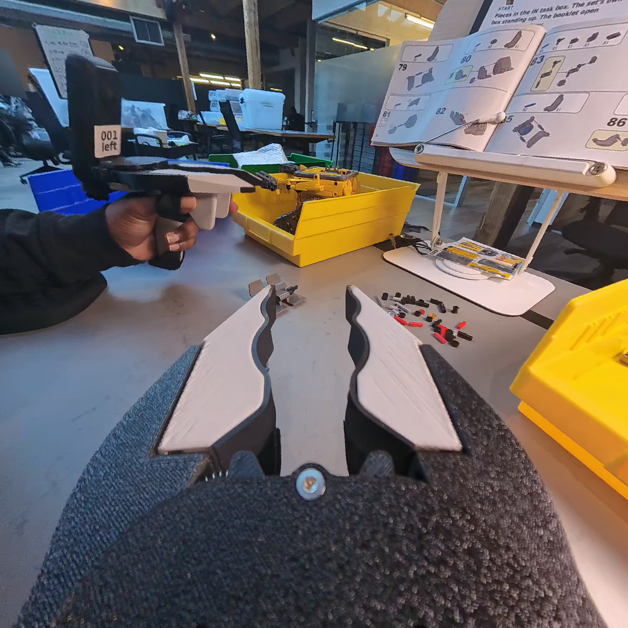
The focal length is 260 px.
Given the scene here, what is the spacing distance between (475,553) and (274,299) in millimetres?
113

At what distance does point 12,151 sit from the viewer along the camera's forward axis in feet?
14.04

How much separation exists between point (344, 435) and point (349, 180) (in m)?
0.40

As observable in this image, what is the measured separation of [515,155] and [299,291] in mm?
293

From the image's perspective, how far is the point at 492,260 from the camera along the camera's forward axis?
0.47 meters

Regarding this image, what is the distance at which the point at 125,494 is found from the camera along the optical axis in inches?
2.10

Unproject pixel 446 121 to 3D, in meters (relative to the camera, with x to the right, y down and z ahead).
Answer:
(0.171, -0.249, 0.340)

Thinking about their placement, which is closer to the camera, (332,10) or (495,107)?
(495,107)

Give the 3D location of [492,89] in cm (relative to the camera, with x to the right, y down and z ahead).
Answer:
(21.0, -26.3, 30.9)

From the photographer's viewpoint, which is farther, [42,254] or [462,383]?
[42,254]

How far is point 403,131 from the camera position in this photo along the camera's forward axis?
39.4 cm

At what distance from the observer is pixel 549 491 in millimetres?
172

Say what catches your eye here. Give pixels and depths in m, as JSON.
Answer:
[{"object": "white stand", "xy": [476, 282], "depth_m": 0.399}, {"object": "small pins", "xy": [425, 319], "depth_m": 0.321}, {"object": "yellow bin", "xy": [326, 231], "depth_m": 0.407}]

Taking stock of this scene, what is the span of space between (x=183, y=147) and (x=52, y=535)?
94.85 inches

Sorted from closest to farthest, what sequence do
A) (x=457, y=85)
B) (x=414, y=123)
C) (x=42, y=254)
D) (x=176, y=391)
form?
1. (x=176, y=391)
2. (x=42, y=254)
3. (x=457, y=85)
4. (x=414, y=123)

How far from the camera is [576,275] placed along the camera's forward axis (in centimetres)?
167.0

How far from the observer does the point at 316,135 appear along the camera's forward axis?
3164 millimetres

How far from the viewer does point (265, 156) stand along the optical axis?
0.73 m
